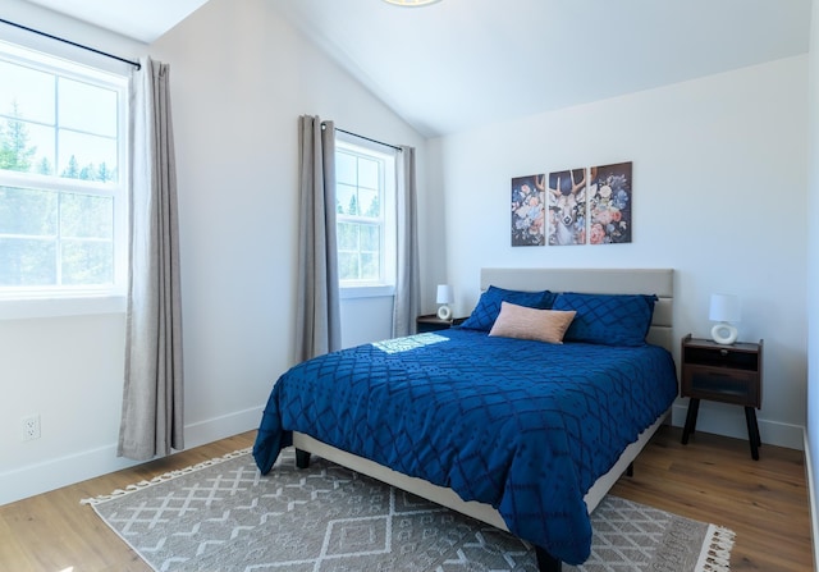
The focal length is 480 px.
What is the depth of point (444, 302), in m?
4.348
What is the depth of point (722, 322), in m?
2.973
